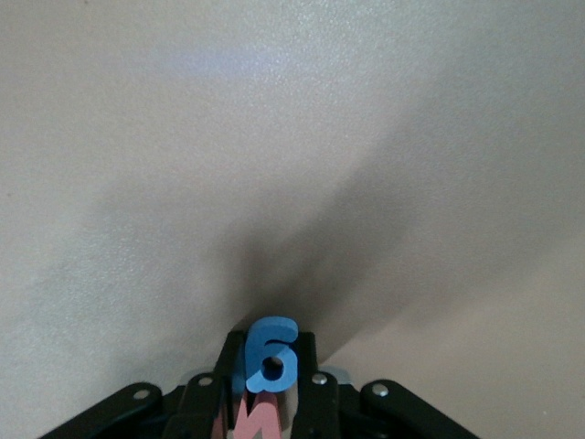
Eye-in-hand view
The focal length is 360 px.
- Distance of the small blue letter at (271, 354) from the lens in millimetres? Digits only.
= 149
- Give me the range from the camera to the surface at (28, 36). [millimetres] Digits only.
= 128
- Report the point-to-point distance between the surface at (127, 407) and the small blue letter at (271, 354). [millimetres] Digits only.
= 61
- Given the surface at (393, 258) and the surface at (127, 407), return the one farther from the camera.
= surface at (393, 258)
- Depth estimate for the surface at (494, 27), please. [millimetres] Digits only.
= 134
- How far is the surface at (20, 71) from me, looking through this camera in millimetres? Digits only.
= 131
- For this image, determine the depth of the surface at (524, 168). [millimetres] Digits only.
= 146
